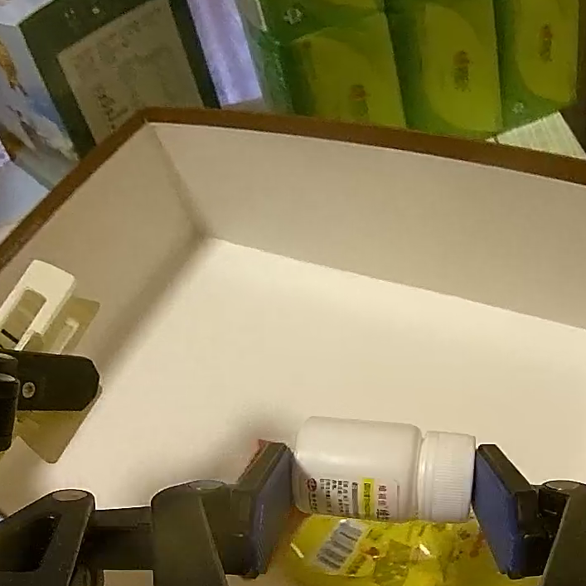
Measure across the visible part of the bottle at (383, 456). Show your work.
Actual size ≈ 2.3 cm
Opposite edges: (379, 521), (386, 422)
Apparent size = √((386 - 379)² + (521 - 422)²) = 99 px
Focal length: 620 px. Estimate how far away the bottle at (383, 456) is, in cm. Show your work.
Distance from the camera = focal length × actual size / apparent size = 620 × 2.3 / 99 = 14.4 cm
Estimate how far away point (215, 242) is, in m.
0.443
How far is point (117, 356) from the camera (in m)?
0.387
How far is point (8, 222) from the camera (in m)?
0.515
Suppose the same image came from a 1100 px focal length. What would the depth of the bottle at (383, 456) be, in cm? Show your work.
Distance from the camera = focal length × actual size / apparent size = 1100 × 2.3 / 99 = 25.6 cm
